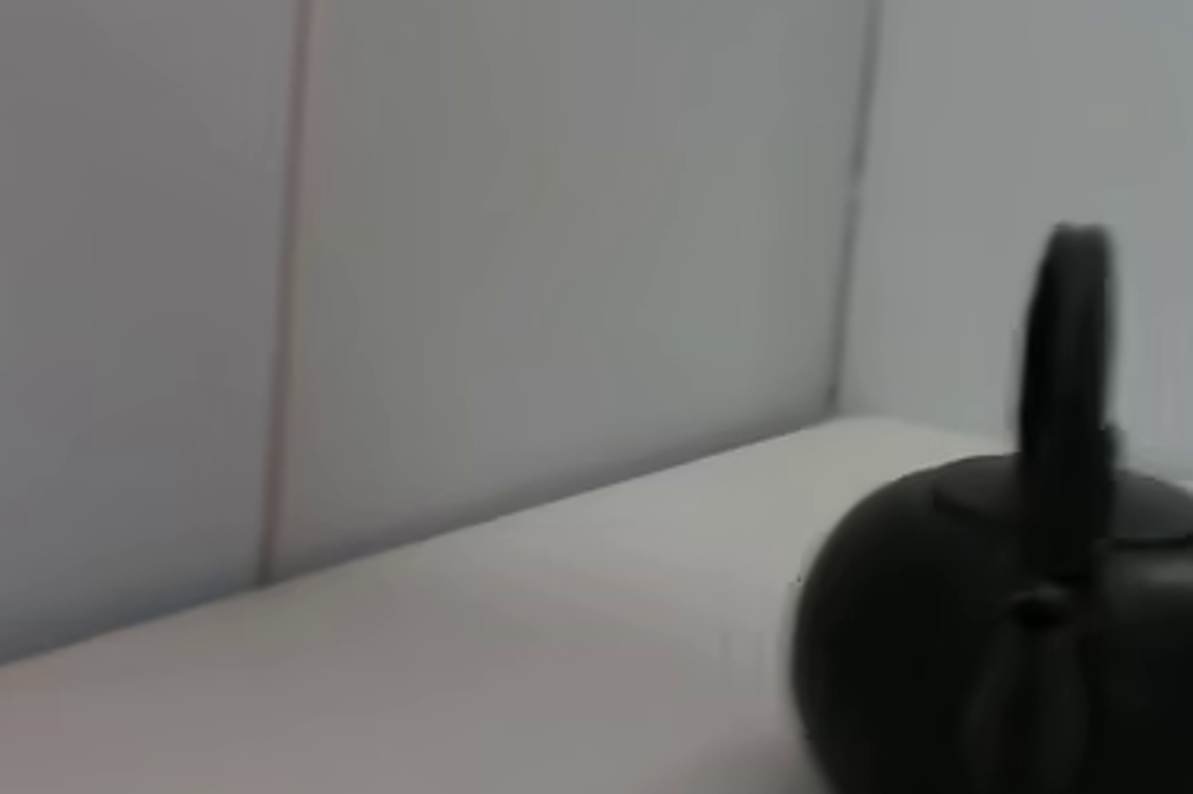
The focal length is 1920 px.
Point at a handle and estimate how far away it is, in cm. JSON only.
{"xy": [1071, 349], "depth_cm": 41.9}
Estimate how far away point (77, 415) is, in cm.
56.4
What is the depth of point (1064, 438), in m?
0.42
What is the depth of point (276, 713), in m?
0.53
